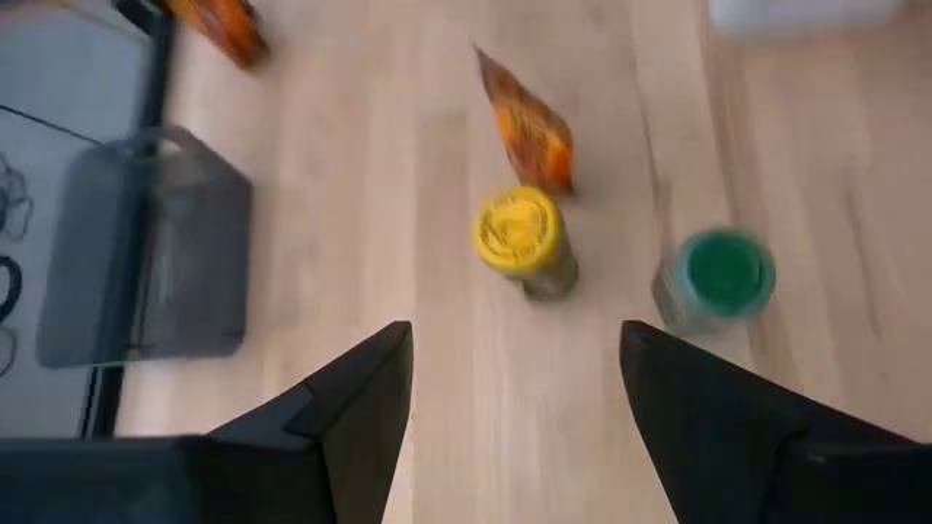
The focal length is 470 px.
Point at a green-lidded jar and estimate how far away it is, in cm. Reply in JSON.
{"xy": [717, 277], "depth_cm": 21.9}
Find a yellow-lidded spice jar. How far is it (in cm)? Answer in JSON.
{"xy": [522, 242], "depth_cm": 25.1}
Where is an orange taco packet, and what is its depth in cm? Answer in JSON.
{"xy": [532, 125], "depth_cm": 28.8}
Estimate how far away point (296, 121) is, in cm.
46.1
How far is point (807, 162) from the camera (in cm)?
32.1
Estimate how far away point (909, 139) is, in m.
0.307
